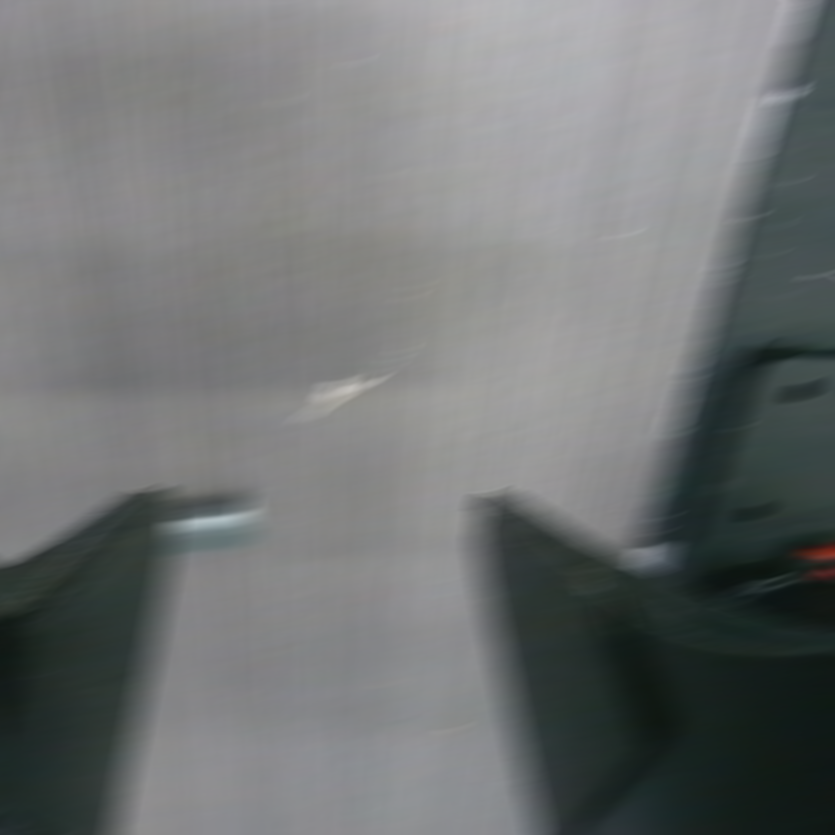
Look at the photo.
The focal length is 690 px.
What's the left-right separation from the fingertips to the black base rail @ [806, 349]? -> Right by 13.7 cm.
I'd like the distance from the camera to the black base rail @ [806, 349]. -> Around 19.2 cm.
